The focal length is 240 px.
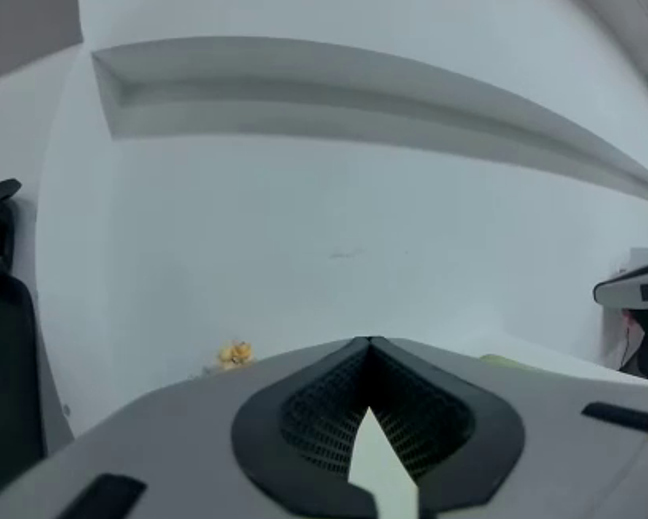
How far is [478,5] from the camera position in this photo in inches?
15.40

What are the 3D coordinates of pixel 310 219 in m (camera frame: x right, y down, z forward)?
(-0.033, -0.092, 0.556)

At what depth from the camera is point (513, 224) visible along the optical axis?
63.8 cm

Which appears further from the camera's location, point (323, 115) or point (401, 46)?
point (323, 115)

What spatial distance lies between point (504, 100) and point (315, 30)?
56.5cm

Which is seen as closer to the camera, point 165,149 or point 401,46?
point 401,46

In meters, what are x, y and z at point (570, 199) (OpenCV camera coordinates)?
(1.060, -0.221, 0.685)

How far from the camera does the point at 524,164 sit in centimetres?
63.4

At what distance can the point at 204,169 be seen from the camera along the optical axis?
0.516 meters

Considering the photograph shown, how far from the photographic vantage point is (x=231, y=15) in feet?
1.094

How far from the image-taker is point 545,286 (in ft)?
2.231

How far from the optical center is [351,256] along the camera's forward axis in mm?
574

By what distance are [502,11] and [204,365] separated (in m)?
1.404

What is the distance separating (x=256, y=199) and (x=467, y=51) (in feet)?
2.173

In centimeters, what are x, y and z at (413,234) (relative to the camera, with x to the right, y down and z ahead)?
(23.2, -6.3, 59.1)

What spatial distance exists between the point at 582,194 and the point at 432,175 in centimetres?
89.6

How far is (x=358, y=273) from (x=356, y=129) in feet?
1.215

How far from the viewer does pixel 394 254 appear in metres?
0.588

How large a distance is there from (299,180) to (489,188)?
1.922ft

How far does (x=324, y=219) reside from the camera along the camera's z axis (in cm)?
56.0

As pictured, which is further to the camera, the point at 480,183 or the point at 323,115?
the point at 480,183
